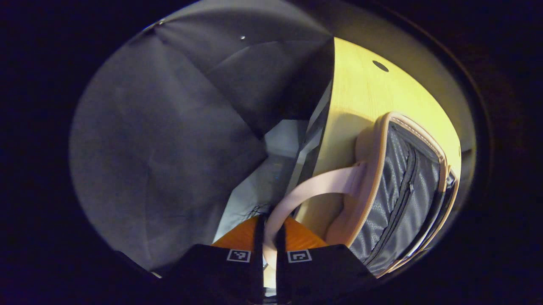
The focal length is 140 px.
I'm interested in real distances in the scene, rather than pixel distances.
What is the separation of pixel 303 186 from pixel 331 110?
4.91 inches

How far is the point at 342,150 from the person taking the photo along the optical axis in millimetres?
152

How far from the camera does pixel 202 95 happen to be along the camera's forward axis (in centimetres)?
25.1

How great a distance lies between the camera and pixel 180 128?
0.864 feet

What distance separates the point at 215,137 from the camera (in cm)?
37.8

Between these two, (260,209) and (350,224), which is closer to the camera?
(350,224)

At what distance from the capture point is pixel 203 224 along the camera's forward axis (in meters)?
0.618

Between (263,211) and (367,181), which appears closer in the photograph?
(367,181)

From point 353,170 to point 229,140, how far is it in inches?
15.92

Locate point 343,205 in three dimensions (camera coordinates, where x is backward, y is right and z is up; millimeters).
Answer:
(-134, 85, -67)

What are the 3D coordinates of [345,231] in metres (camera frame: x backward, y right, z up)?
(-0.090, 0.067, -0.077)

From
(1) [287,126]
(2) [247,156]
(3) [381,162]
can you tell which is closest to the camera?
(3) [381,162]

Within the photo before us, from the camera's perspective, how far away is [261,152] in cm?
71.8

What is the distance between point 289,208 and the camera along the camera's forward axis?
110 mm

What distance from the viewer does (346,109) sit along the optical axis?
163 mm

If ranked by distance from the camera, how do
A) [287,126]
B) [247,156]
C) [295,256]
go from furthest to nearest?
[287,126]
[247,156]
[295,256]

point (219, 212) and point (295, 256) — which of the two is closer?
point (295, 256)

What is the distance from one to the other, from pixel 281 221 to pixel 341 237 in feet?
0.197

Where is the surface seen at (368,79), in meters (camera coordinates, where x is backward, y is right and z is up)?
(-0.179, 0.199, 0.176)

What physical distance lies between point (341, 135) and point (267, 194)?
0.737m

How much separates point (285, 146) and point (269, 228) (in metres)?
0.761

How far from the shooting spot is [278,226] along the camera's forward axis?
0.107 m

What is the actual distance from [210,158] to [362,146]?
427 millimetres
